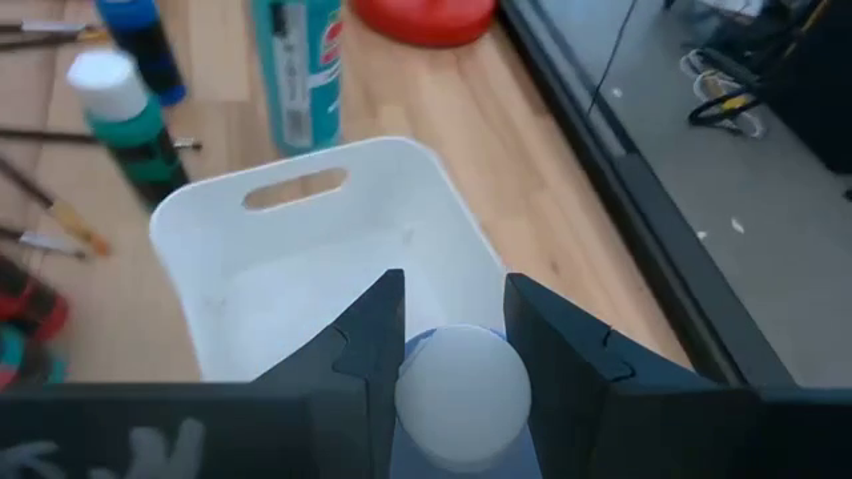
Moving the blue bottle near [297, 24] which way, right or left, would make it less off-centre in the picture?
right
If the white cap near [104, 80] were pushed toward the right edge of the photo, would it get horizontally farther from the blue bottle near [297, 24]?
no
